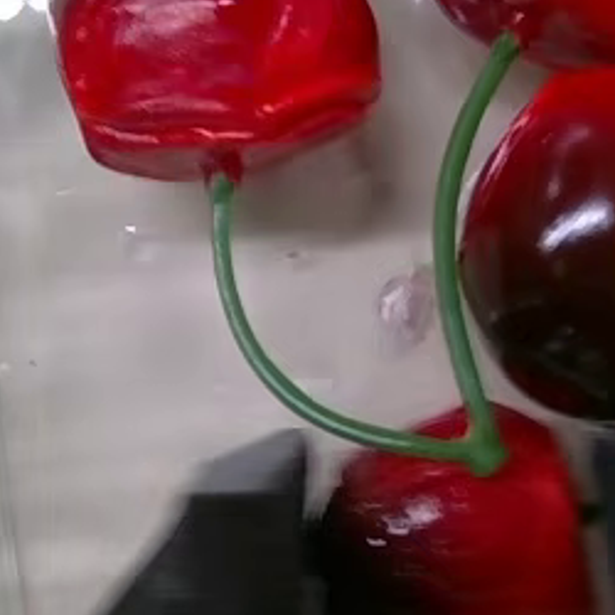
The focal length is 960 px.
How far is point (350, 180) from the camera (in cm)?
10.9
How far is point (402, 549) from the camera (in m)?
0.09
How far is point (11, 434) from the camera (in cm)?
11.4
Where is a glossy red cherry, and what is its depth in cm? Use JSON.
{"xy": [215, 28], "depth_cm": 8.6}
